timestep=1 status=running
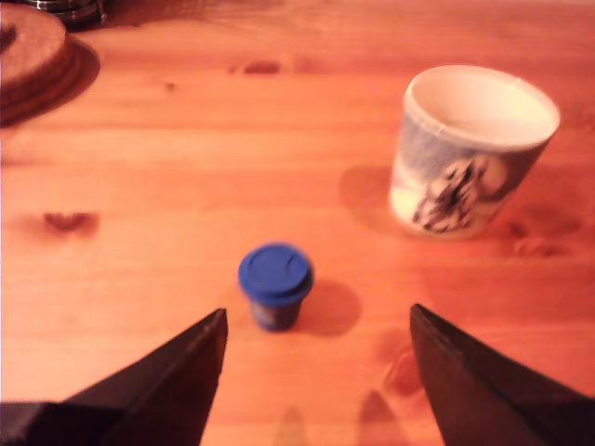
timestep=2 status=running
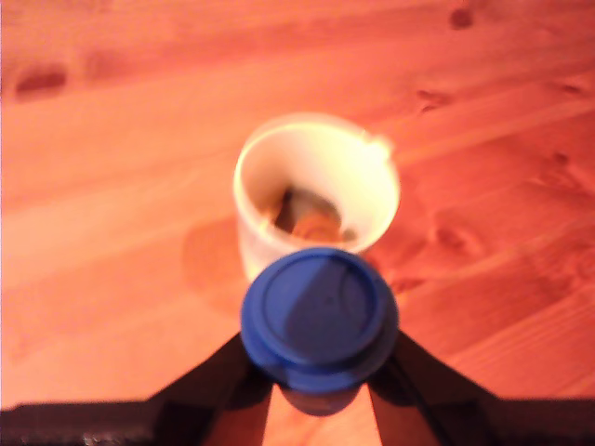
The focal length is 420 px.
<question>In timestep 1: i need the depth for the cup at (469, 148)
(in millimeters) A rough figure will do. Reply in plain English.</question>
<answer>The cup at (469, 148) appears at a camera distance of 218 millimetres.</answer>
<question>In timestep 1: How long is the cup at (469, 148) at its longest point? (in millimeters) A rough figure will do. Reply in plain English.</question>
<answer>Physically, the cup at (469, 148) is about 106 millimetres in length.</answer>
